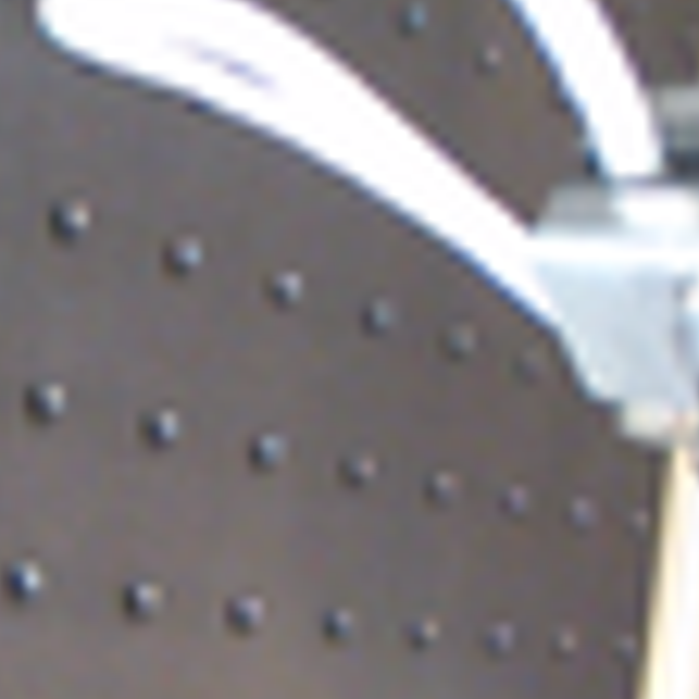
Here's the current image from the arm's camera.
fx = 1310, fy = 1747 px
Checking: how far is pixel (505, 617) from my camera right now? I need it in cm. 31.5cm
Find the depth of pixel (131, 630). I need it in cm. 24.8cm
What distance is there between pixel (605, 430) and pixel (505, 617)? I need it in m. 0.048m
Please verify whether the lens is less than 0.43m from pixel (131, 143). yep
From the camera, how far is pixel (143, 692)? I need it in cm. 25.1cm
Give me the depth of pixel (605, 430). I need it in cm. 33.6cm
